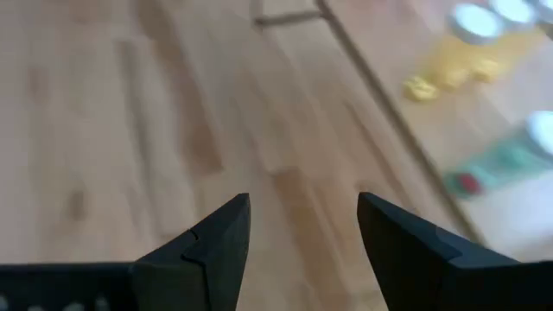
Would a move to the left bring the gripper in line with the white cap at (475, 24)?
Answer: no
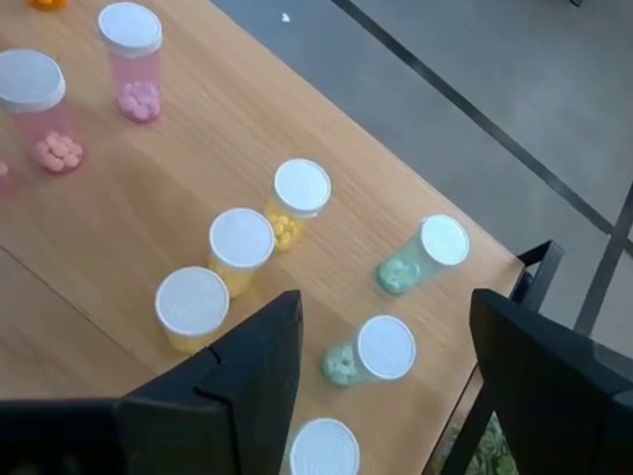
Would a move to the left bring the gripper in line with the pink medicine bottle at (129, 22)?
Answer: yes
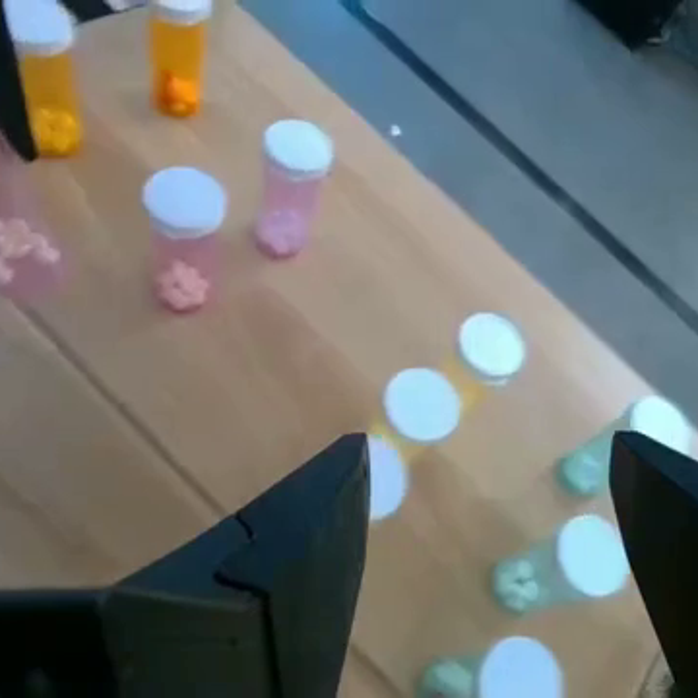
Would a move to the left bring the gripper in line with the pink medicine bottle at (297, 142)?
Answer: yes
